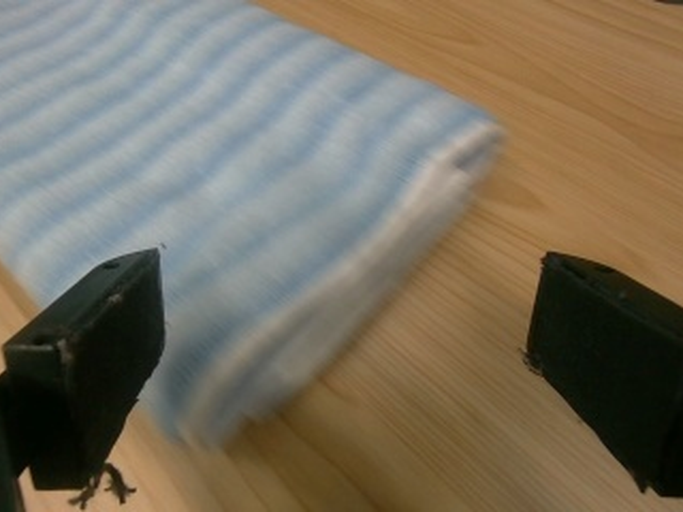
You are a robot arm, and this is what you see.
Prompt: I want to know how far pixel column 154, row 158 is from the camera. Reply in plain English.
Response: That's 169 mm.

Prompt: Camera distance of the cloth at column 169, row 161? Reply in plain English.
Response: The cloth at column 169, row 161 sits about 169 mm away.

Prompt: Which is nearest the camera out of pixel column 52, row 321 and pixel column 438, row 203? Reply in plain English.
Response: Pixel column 52, row 321 is closer.

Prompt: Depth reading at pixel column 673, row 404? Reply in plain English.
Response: Estimated at 68 mm.

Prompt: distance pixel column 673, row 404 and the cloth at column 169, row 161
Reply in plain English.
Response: About 159 mm, straight-line.

